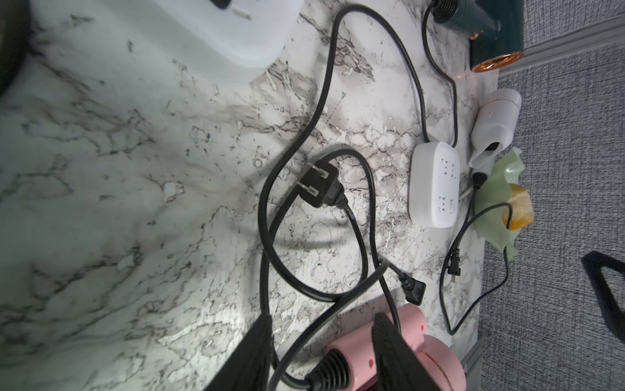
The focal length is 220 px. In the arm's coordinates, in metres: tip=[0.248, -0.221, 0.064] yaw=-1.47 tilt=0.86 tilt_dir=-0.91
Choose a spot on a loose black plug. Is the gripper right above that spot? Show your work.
Loose black plug: pixel (319, 188)
Where the gripper would land: (319, 322)
Error right in the image ≈ 0.033 m
Error up in the image ≈ 0.055 m
Image right, in the arm's axes = (cos(yaw), sin(yaw)) = (cos(-1.47), sin(-1.47)) = (0.101, -0.995)
Image up, in the arm's axes = (-sin(yaw), cos(yaw)) = (0.995, 0.101)
Move = error right · image right + error up · image up = 0.033 · (0.101, -0.995) + 0.055 · (0.995, 0.101) = (0.058, -0.027) m
Goal = tip + move = (0.248, -0.221) + (0.058, -0.027) = (0.306, -0.248) m
Length of the move = √(0.058² + (-0.027)²) = 0.064 m
Lined up (within 0.02 m)? 0.064 ≥ 0.02, so no
